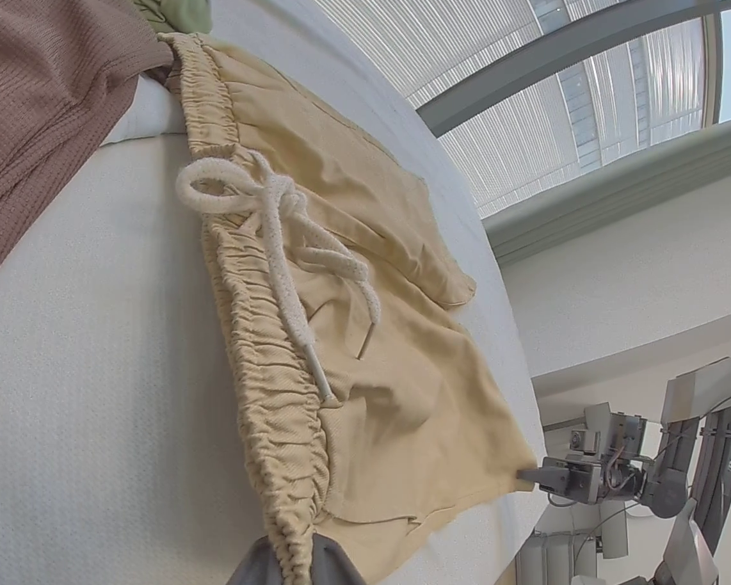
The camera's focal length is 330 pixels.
Distance from camera: which is greater, point column 544, row 302 or point column 185, row 560?
Answer: Point column 544, row 302, by depth.
how far point column 431, row 201 from point column 127, row 340
(in centimetres)
Answer: Roughly 63.4 centimetres in a straight line.
Depth estimate for point column 271, row 346, please. (in centimetres)
Answer: The camera is 10.4 centimetres from point column 271, row 346.
hey which is further back, point column 127, row 340 or point column 431, row 201
Answer: That's point column 431, row 201.
What depth does the camera see point column 88, row 302 at? (in centimetres)
Answer: 9.8 centimetres, roughly.
Estimate the real-world distance between point column 88, row 302 and point column 271, row 396. (in centimetres)
Answer: Looks like 8.2 centimetres.
